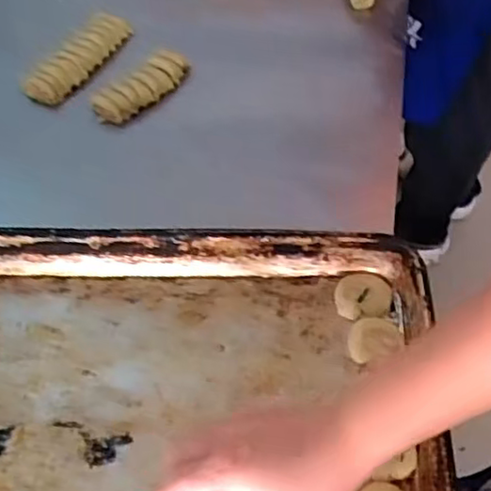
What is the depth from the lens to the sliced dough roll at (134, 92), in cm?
74.4
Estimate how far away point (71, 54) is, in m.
0.755
